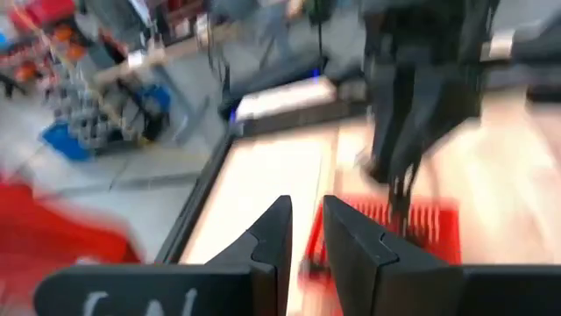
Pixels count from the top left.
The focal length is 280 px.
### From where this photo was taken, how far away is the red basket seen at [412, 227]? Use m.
0.31 meters.

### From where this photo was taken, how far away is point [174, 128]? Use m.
2.99 meters.

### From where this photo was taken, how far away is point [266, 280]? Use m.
0.05 meters.

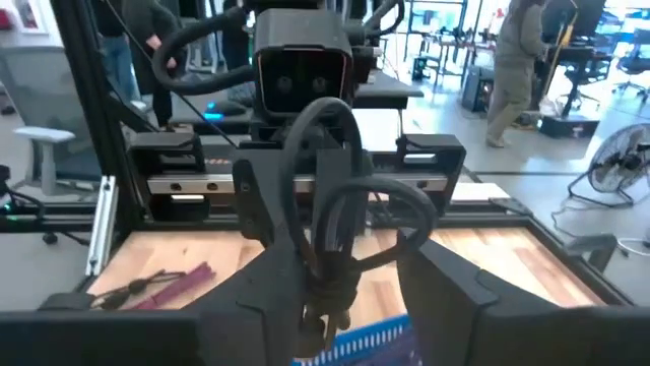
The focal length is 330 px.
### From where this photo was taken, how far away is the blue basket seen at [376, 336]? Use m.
0.35 meters.

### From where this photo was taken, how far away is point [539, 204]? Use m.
2.53 meters.

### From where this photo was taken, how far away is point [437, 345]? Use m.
0.08 meters.

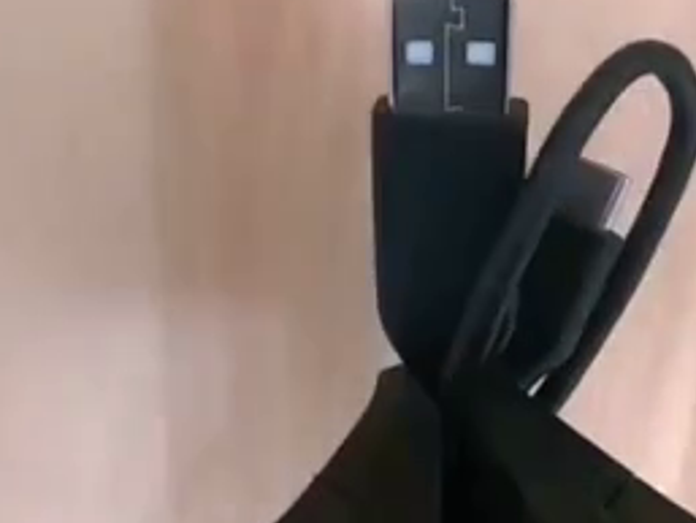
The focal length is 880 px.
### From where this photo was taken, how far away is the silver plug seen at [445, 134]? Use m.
0.10 meters.

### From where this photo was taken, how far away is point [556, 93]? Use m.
0.12 meters.

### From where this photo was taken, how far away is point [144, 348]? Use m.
0.11 meters.

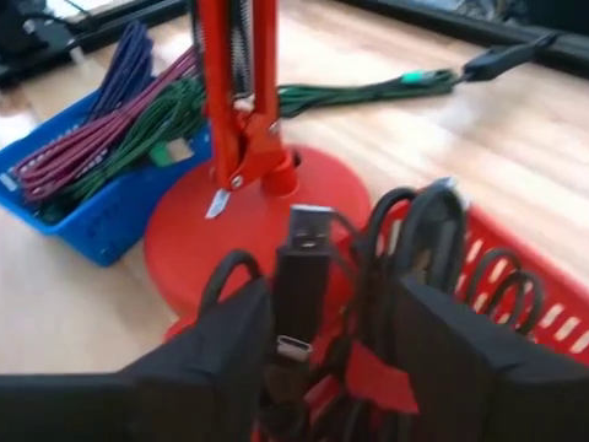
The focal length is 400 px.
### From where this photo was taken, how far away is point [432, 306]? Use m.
0.08 meters.

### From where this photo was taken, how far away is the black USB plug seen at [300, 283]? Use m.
0.12 meters.

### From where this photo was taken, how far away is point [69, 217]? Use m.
0.23 meters.

